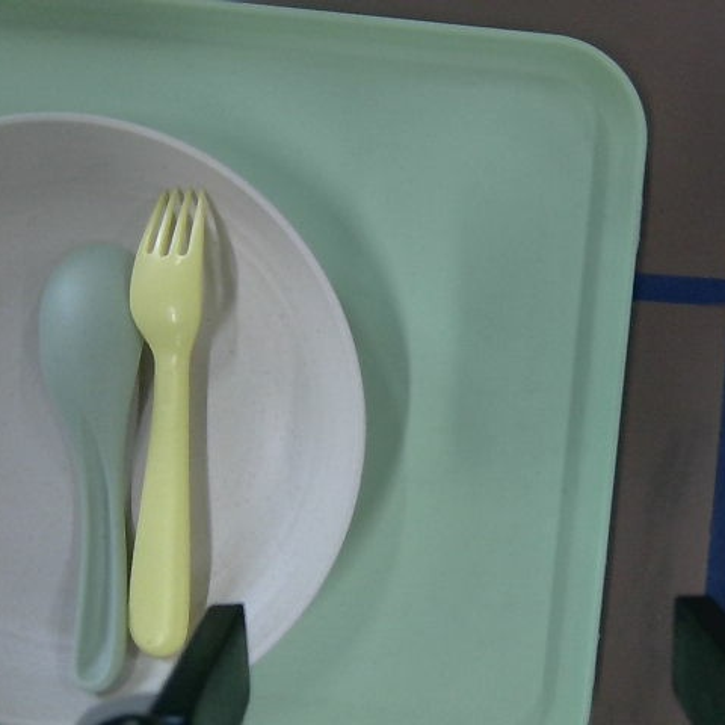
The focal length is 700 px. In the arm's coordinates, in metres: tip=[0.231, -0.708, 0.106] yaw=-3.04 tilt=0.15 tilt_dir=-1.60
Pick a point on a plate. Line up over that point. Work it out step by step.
Plate: pixel (15, 189)
Going straight down, the gripper lands at: (434, 535)
Offset right in the picture ≈ -0.140 m
Offset up in the picture ≈ 0.124 m
Picture right, in the arm's axes = (cos(yaw), sin(yaw)) = (cos(-3.04), sin(-3.04)) = (-0.995, -0.101)
Picture up, in the arm's axes = (-sin(yaw), cos(yaw)) = (0.101, -0.995)
Move = offset right × picture right + offset up × picture up = -0.140 × (-0.995, -0.101) + 0.124 × (0.101, -0.995) = (0.152, -0.109) m
New position = tip + move = (0.231, -0.708) + (0.152, -0.109) = (0.383, -0.817) m
Distance to move = √(0.152² + (-0.109)²) = 0.187 m
Lined up before the move (within 0.02 m)? 0.187 ≥ 0.02, so no
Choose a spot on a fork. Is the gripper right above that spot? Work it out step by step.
Fork: pixel (166, 272)
Going straight down, the gripper lands at: (434, 535)
Offset right in the picture ≈ -0.086 m
Offset up in the picture ≈ 0.093 m
Picture right, in the arm's axes = (cos(yaw), sin(yaw)) = (cos(-3.04), sin(-3.04)) = (-0.995, -0.101)
Picture up, in the arm's axes = (-sin(yaw), cos(yaw)) = (0.101, -0.995)
Move = offset right × picture right + offset up × picture up = -0.086 × (-0.995, -0.101) + 0.093 × (0.101, -0.995) = (0.095, -0.084) m
New position = tip + move = (0.231, -0.708) + (0.095, -0.084) = (0.326, -0.792) m
Distance to move = √(0.095² + (-0.084)²) = 0.127 m
Lined up (within 0.02 m)? 0.127 ≥ 0.02, so no
